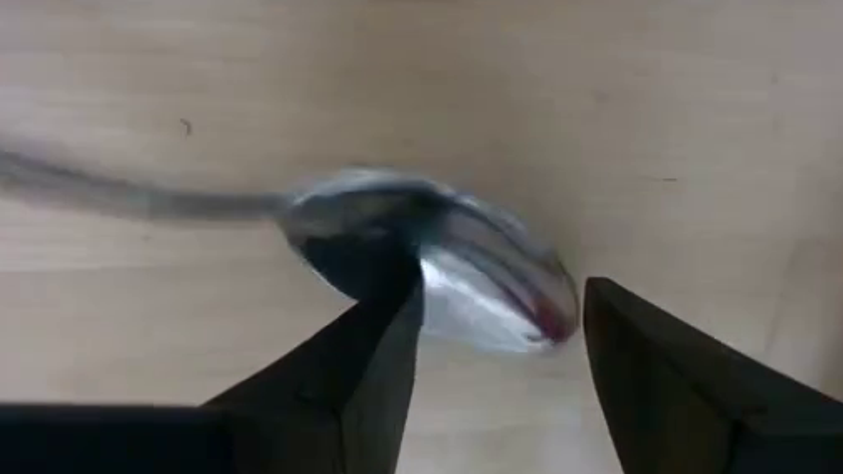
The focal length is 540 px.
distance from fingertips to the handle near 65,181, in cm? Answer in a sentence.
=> The distance from the fingertips to the handle near 65,181 is 8.5 centimetres.
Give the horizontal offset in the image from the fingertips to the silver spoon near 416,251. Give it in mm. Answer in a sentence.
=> Taken left-right from the claw, the silver spoon near 416,251 is located 17 millimetres to the left.
